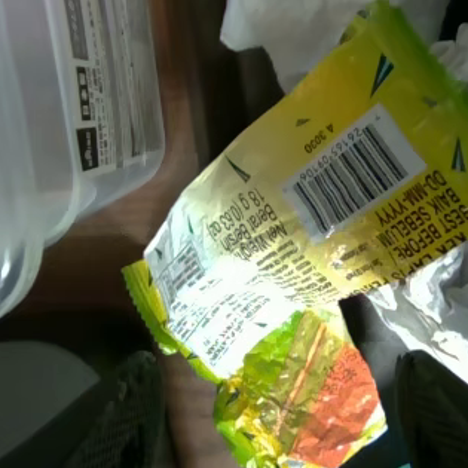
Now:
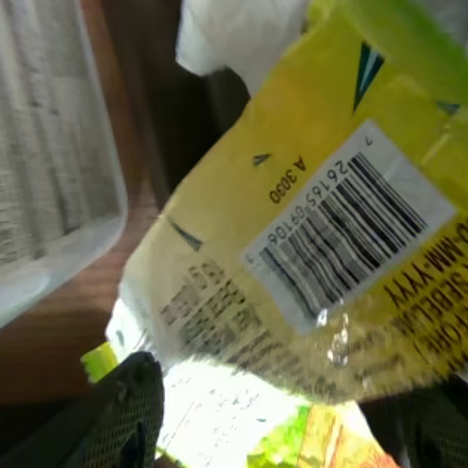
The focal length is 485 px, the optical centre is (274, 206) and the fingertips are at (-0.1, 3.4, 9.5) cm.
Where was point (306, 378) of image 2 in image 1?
[312, 276]
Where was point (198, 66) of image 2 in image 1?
[236, 43]
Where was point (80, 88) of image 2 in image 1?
[145, 51]
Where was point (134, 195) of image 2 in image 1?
[169, 141]
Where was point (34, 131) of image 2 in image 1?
[122, 76]
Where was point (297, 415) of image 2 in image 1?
[291, 321]
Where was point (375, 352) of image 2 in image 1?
[362, 258]
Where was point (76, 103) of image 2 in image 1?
[142, 62]
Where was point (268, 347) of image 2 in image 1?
[288, 253]
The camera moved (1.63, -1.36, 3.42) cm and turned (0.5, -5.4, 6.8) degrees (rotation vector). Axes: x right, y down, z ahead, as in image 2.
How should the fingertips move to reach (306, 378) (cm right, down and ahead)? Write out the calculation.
In image 1: (312, 276)
Lens distortion: small
Corrected for the turn = (312, 276) rotated by (-0.5, 5.4, -6.8) degrees = (367, 273)
Shift in y = 273 - 378 = -105 px
Pixels from centre = 273 - 206 = 67 px
Depth = (focal length * move down - pixels from centre * move ahead) / shift = (485 * (-1.36) - 67 * 3.42) / (-105) = (-659.6 - 229.14) / (-105) = -888.74 / (-105) = 8.5 cm
Right of the camera = (x - centre x) * depth / focal length = (306 - 274) * 8.5 / 485 = 0.6 cm
Down from the camera = (y - centre y) * depth / focal length = (378 - 206) * 8.5 / 485 = 3.0 cm
From the fingertips = (right, down, depth) - fingertips = (0.6, 3.0, 8.5) - (-0.1, 3.4, 9.5) = (0.7, -0.4, -1.0) cm
If I closed now, would that point be between the fingertips? yes
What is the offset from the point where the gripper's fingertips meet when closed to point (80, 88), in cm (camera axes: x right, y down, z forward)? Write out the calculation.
In image 1: (145, 51)
Lens distortion: small
Corrected for the turn = (145, 51) rotated by (-0.5, 5.4, -6.8) degrees = (176, 72)
Shift in x = 176 - 80 = 96 px
Pixels from centre = 176 - 274 = -98 px
Depth = (focal length * move right - pixels from centre * move ahead) / shift = (485 * 1.63 - (-98) * 3.42) / 96 = (790.55 - (-335.16)) / 96 = 1125.71 / 96 = 11.7 cm
Right of the camera = (x - centre x) * depth / focal length = (80 - 274) * 11.7 / 485 = -4.7 cm
Down from the camera = (y - centre y) * depth / focal length = (88 - 206) * 11.7 / 485 = -2.8 cm
From the fingertips = (right, down, depth) - fingertips = (-4.7, -2.8, 11.7) - (-0.1, 3.4, 9.5) = (-4.6, -6.2, 2.2) cm
If I closed now, would that point be between the fingertips? no
